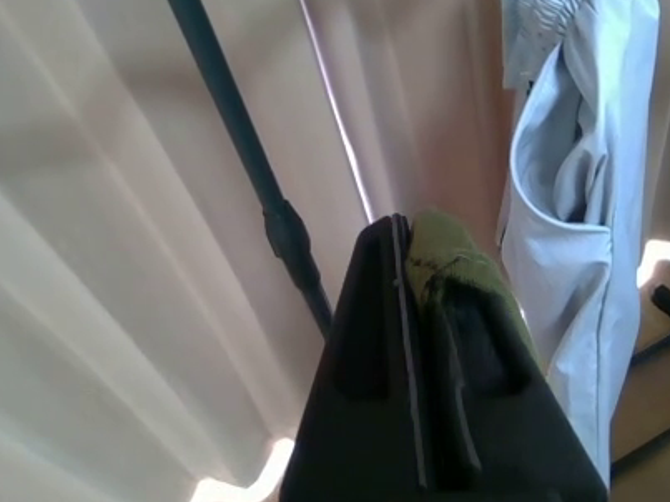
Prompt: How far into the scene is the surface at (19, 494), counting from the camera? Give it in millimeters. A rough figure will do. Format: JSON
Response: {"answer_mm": 824}

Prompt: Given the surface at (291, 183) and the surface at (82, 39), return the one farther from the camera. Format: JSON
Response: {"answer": "surface at (291, 183)"}

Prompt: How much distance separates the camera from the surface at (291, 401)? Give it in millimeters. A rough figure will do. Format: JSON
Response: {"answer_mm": 941}

